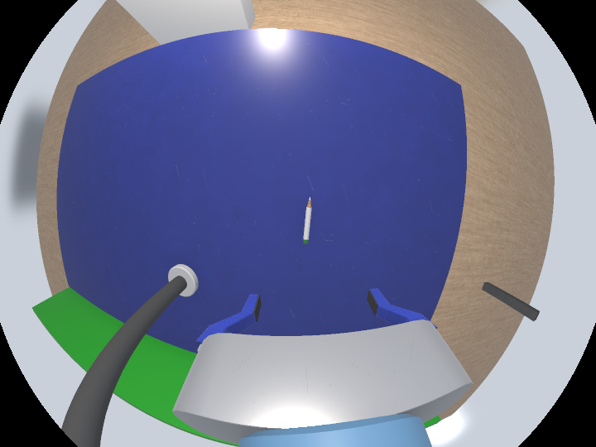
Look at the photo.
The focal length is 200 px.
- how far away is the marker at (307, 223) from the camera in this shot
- ~16.7 inches
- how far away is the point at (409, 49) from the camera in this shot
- ~38.3 inches
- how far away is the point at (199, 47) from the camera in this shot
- ~13.8 inches
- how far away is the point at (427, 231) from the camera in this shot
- ~17.6 inches
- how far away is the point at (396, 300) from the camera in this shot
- ~18.7 inches
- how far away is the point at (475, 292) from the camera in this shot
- ~52.2 inches
